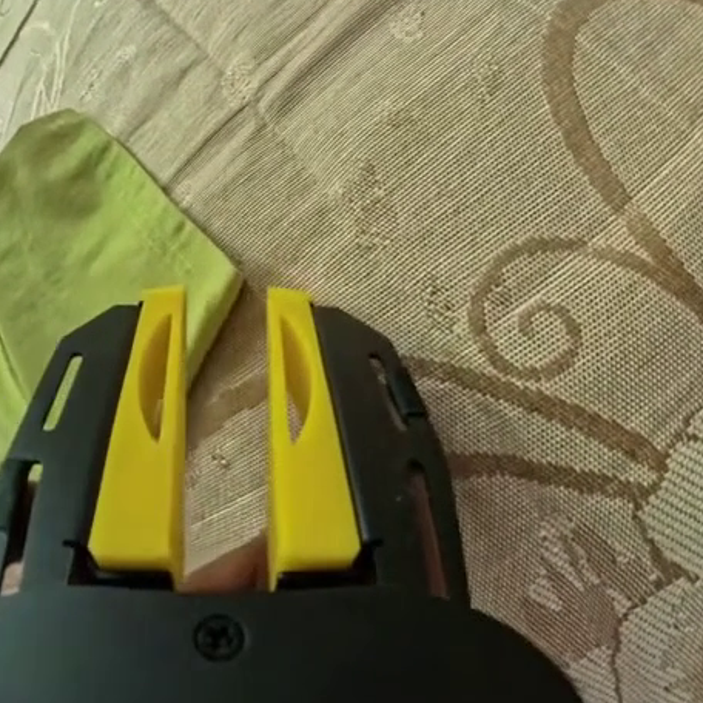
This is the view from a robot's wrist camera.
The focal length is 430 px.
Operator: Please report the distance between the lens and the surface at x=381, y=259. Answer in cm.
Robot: 16.4
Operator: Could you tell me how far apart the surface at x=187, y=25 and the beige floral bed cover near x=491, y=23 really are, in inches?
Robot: 7.4
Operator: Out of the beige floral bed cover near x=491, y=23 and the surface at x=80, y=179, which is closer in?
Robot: beige floral bed cover near x=491, y=23
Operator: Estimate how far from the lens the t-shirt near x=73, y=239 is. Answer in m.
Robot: 0.223
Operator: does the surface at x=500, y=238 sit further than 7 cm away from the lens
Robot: Yes.
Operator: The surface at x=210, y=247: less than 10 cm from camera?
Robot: No.
